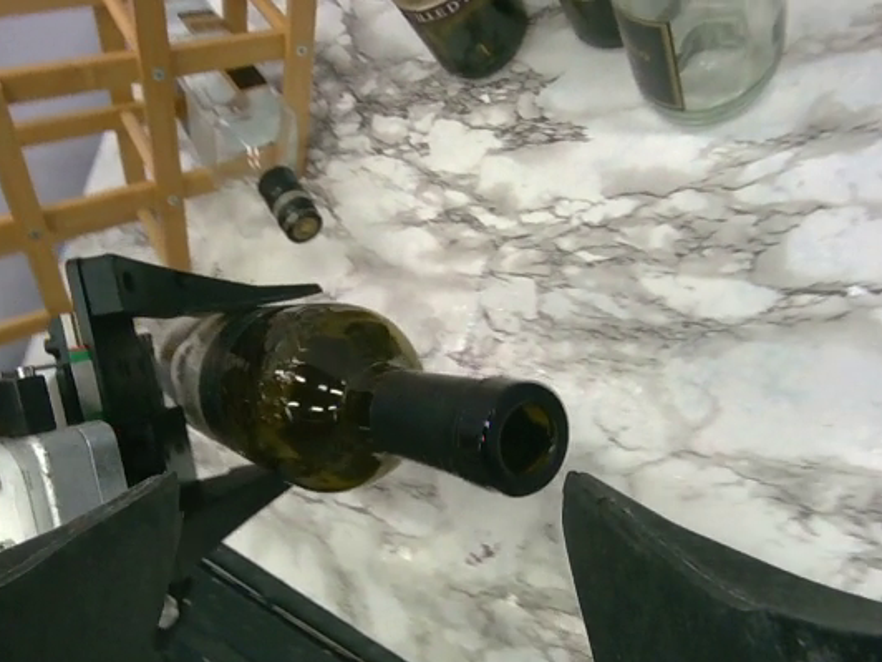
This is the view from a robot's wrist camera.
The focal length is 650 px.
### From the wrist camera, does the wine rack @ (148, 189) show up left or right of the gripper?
left

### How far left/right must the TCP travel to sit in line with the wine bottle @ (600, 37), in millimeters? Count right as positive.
146

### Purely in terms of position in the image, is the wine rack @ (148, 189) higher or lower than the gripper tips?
higher

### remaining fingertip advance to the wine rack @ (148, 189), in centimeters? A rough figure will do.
37

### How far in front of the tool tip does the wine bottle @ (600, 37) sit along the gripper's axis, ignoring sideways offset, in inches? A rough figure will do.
15

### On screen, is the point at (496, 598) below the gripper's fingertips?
yes

